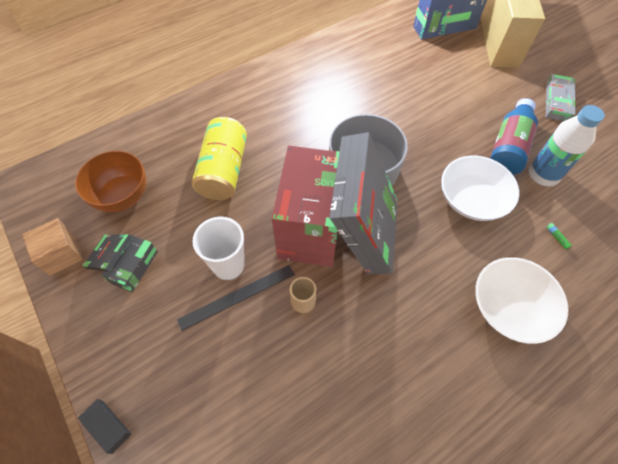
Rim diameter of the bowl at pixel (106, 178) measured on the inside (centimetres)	10
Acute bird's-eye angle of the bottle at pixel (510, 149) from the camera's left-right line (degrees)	64
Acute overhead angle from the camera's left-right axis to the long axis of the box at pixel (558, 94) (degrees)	74
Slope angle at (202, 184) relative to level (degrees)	90
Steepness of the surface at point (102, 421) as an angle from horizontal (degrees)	0
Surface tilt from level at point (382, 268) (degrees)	90
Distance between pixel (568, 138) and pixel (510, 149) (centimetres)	8
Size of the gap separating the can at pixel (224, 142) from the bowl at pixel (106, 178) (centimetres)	7
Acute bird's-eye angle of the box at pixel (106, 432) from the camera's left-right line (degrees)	41
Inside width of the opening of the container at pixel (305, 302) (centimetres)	3
